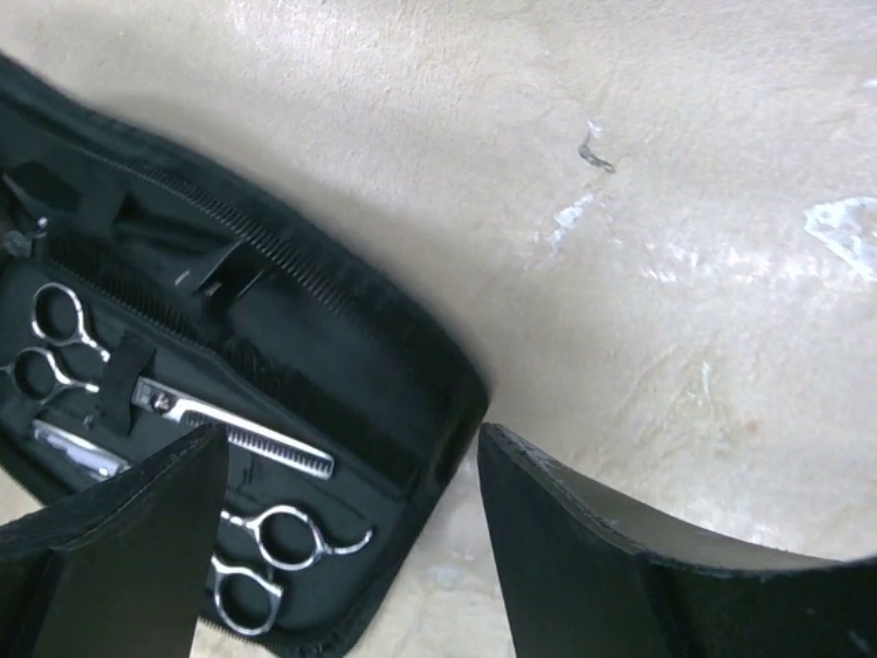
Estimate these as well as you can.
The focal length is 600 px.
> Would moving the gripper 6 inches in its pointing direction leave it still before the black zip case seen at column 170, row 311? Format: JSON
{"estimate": false}
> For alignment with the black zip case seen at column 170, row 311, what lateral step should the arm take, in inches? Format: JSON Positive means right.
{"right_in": -2.7}
